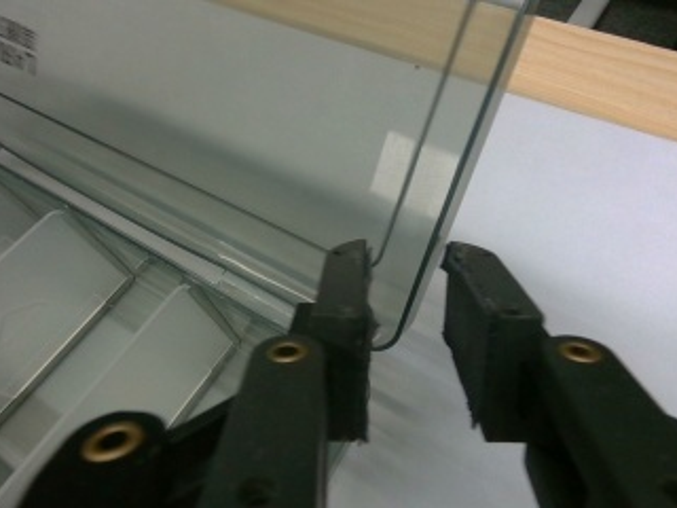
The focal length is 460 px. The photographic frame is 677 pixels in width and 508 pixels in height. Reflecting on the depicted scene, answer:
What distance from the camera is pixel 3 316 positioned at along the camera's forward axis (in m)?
0.133

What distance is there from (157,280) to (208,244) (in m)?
0.072

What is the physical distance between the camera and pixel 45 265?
13.7cm

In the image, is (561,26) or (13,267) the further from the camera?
(561,26)

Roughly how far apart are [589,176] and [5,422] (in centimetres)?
21.5

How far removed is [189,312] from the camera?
12.2 cm

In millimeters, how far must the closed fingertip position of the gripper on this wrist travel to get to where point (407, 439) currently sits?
50

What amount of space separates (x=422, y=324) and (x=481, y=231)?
0.043 meters

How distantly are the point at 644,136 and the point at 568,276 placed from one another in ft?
0.253

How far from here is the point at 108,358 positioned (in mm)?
154

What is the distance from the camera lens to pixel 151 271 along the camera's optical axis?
16.9 centimetres

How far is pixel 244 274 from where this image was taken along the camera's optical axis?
99mm

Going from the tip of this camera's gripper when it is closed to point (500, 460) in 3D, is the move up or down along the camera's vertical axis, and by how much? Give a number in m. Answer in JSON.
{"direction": "down", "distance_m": 0.051}

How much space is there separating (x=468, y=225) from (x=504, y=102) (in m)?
0.068

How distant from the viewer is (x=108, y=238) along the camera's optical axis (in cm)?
14.7

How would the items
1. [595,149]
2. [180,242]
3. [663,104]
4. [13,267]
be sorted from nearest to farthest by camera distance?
1. [180,242]
2. [13,267]
3. [595,149]
4. [663,104]

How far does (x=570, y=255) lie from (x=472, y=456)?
76mm

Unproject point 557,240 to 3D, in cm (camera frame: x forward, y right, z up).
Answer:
(15.8, 7.8, 0.5)

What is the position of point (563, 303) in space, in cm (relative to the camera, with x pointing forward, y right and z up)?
(14.5, 7.4, -1.6)

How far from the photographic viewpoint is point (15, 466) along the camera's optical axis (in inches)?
5.47

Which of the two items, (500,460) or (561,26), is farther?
(561,26)

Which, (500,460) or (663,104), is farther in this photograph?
(663,104)

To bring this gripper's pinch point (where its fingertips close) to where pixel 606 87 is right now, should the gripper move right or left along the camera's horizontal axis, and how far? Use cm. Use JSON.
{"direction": "right", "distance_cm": 12.3}

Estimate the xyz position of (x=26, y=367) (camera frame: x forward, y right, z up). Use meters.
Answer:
(0.146, -0.095, -0.035)

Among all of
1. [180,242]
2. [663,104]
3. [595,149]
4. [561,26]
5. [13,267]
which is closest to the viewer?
[180,242]

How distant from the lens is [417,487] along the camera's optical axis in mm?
123

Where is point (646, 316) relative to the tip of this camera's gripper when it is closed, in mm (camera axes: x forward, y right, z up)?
(28, 82, -14)
